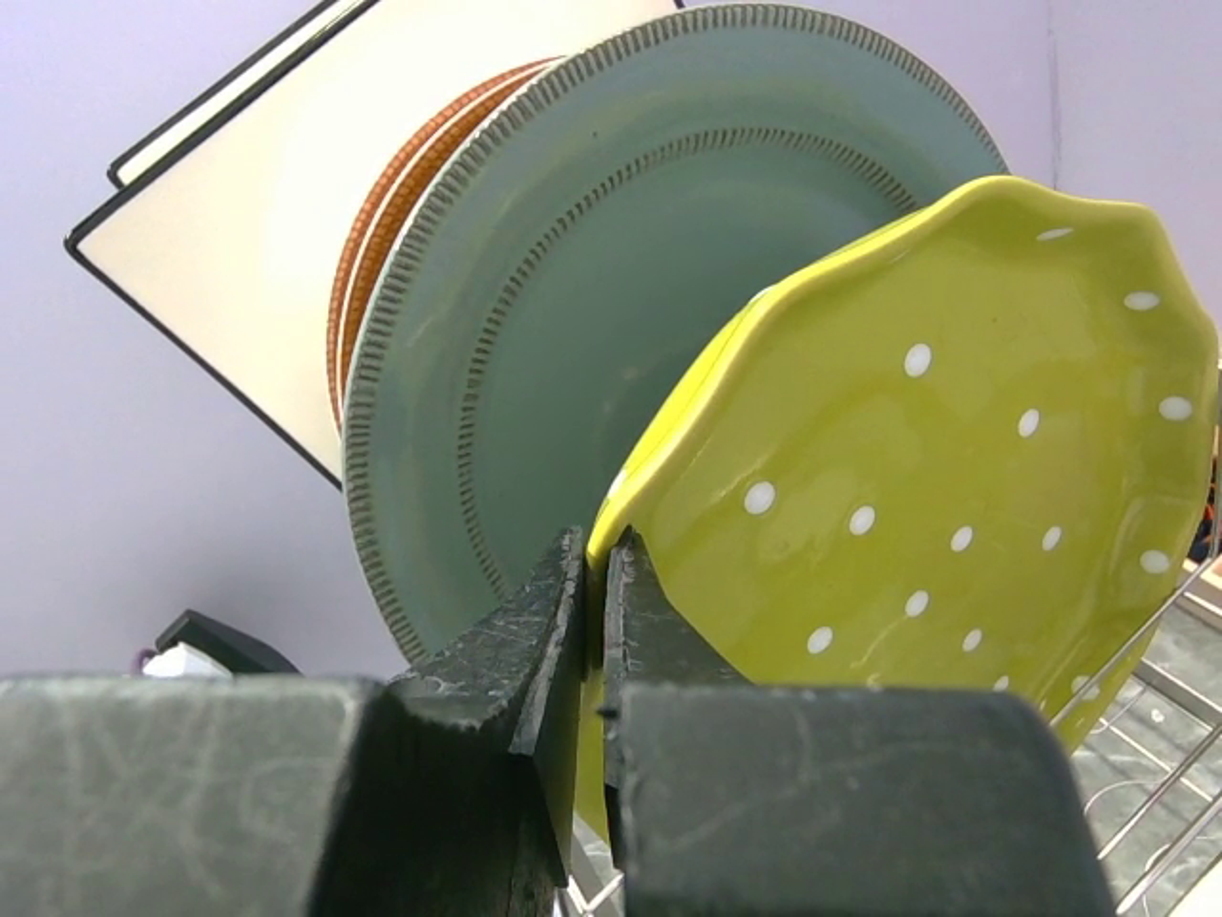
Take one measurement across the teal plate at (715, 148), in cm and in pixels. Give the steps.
True size: about 16.6 cm
Edges: (346, 485), (875, 33)
Size in pixels = sqrt((875 - 346)^2 + (485 - 33)^2) = 696 px
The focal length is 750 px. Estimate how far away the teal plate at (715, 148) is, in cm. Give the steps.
Distance = focal length * true size / size in pixels = 750 * 16.6 / 696 = 17.9 cm
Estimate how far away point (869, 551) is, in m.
0.181
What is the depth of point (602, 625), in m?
0.115
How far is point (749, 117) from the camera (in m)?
0.182
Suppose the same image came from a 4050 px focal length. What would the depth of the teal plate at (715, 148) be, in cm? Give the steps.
Distance = focal length * true size / size in pixels = 4050 * 16.6 / 696 = 96.6 cm
